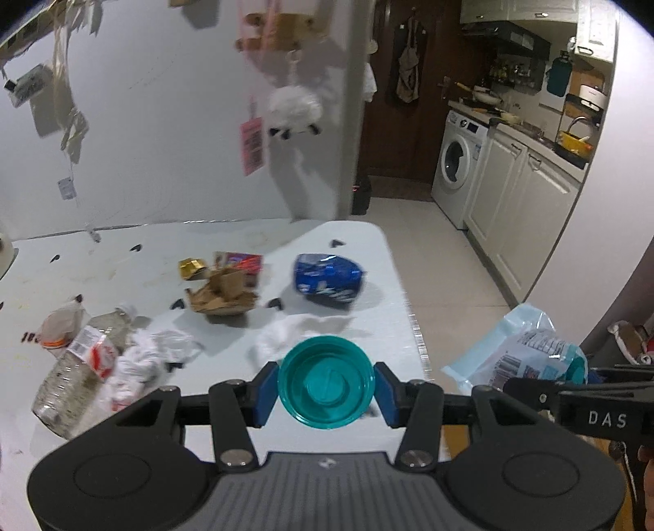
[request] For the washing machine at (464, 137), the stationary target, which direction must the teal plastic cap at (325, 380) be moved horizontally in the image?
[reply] Right.
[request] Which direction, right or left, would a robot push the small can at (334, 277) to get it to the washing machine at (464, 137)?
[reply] Right.
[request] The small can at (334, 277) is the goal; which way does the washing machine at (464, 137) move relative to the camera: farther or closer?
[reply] Closer.
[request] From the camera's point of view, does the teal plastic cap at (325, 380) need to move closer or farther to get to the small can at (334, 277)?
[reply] Farther.
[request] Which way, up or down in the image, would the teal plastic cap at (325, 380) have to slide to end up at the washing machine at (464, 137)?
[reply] Up.
